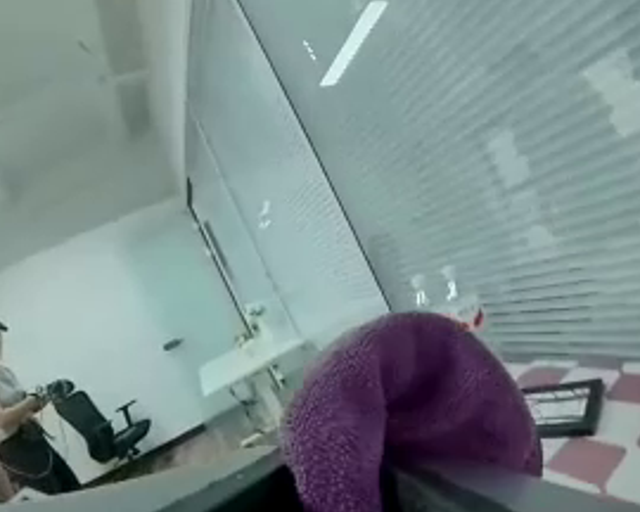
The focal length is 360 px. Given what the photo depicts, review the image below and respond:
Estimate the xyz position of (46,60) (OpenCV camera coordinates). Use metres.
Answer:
(-2.072, -1.485, 2.162)

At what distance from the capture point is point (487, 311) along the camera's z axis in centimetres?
70.2

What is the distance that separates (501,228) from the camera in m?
0.60

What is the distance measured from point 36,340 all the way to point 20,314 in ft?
1.09

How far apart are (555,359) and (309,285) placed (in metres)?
1.11

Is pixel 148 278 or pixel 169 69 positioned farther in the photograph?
pixel 148 278

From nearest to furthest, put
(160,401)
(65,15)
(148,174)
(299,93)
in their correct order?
(299,93)
(65,15)
(160,401)
(148,174)

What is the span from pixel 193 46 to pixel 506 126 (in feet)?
5.68

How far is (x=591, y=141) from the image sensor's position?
0.40 metres

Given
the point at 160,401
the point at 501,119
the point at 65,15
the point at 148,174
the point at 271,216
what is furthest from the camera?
the point at 148,174

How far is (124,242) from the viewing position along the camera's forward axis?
3.60m

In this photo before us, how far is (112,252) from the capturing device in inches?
139.31

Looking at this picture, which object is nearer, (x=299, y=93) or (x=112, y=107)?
(x=299, y=93)

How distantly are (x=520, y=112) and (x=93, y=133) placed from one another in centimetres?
387.6

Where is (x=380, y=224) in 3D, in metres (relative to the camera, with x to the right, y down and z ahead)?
(0.158, -0.084, 0.926)

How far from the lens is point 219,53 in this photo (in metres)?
1.42

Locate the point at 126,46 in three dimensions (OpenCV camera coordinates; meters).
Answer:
(-1.562, -1.695, 2.487)

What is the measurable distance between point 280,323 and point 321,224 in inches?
48.33

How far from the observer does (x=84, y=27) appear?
2118mm

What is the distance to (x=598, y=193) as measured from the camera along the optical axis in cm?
42.1

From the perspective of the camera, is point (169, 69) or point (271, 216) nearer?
point (271, 216)

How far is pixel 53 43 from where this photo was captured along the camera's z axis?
2.08 m

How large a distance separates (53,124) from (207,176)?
1.79m
